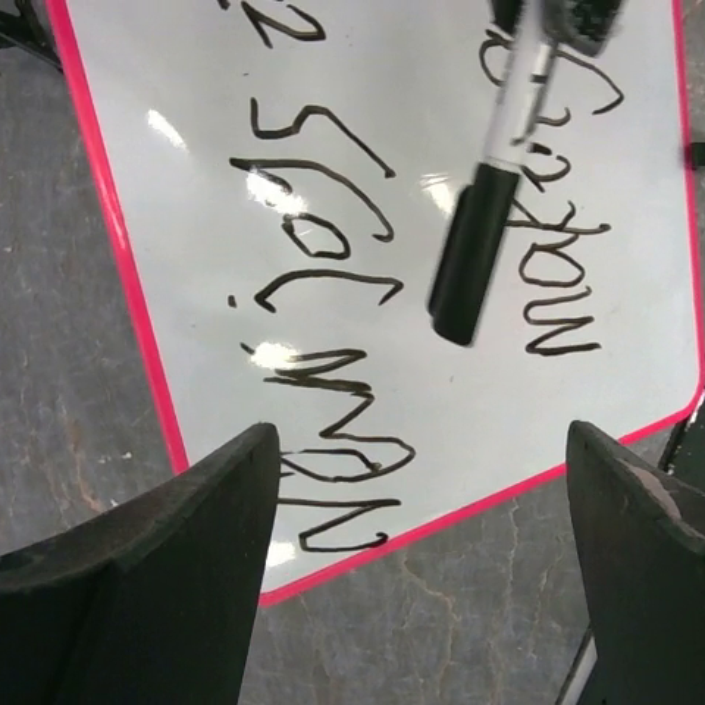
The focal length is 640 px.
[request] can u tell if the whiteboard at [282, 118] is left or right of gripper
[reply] left
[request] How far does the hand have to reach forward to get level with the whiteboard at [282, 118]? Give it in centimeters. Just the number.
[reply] 14.2
